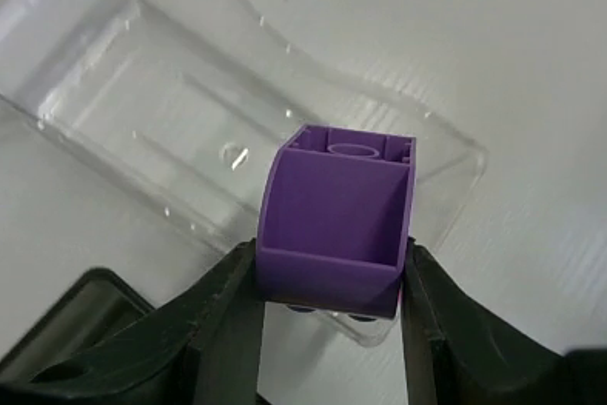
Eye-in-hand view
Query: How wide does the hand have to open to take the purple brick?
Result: 3.3 centimetres
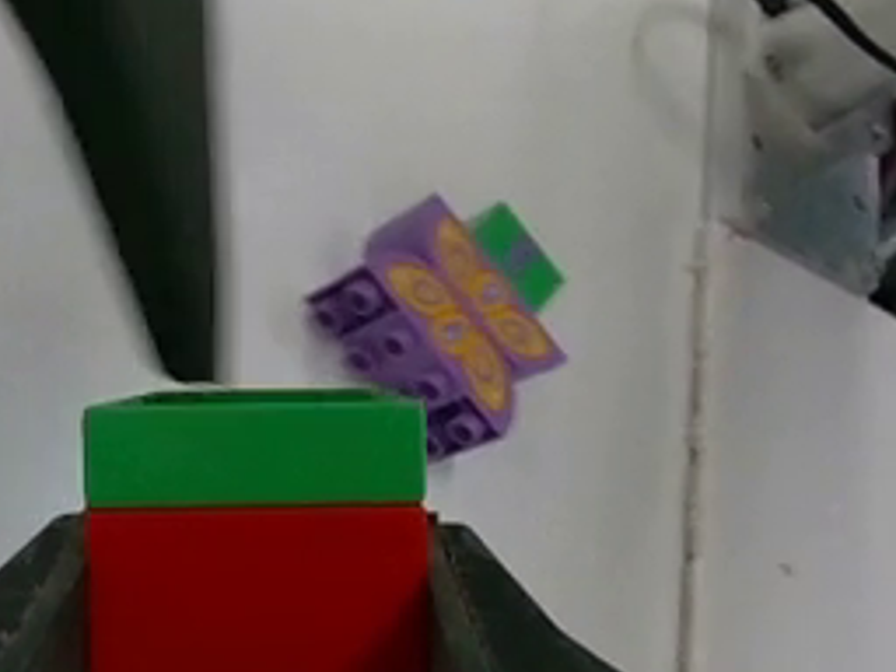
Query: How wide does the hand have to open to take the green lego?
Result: 1.1 centimetres
